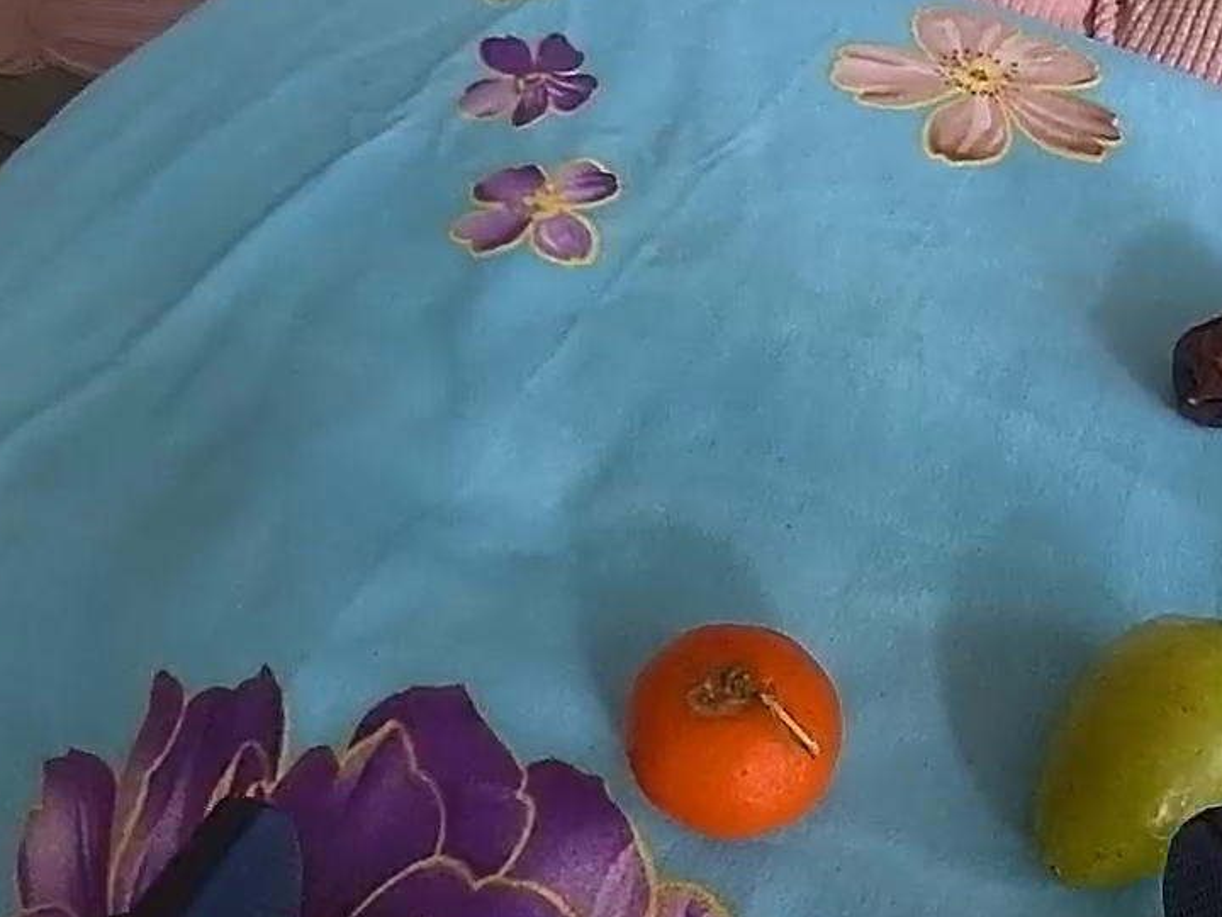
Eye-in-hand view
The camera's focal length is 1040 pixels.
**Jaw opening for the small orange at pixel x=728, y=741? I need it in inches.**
1.3

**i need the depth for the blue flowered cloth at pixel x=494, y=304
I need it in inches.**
9.4

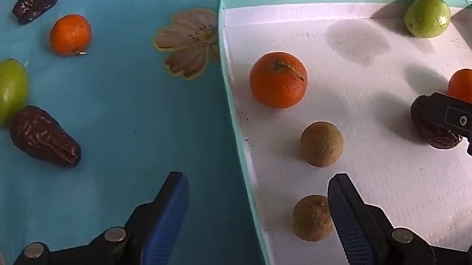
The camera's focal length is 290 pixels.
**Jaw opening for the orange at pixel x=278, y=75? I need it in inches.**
1.4

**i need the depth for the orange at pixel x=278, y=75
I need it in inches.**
6.7

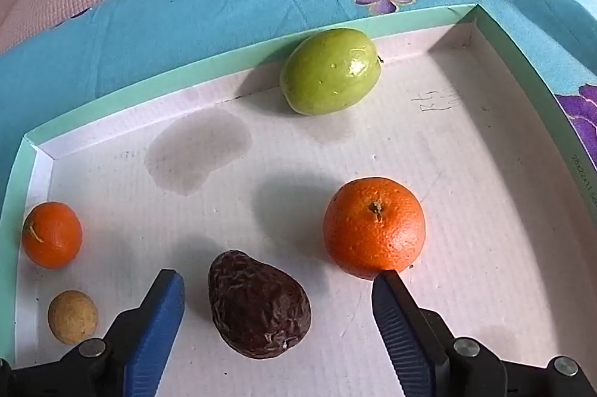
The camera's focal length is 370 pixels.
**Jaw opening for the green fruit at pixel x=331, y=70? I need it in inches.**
1.9

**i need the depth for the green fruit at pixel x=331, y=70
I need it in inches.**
6.2

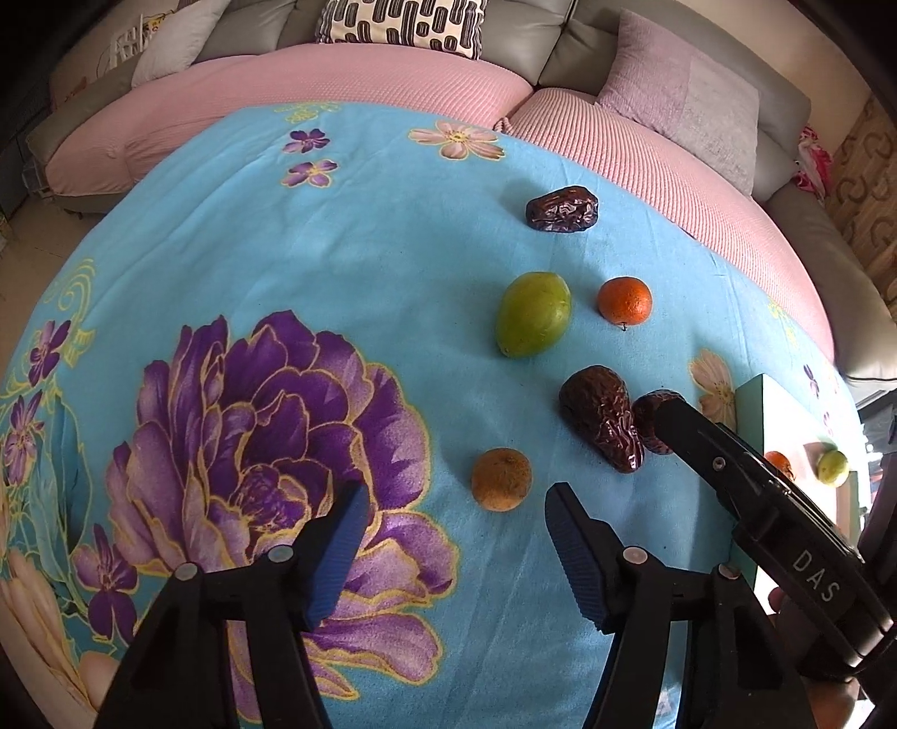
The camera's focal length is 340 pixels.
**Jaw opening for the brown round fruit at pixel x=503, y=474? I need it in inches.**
0.9

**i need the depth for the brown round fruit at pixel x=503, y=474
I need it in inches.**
5.0

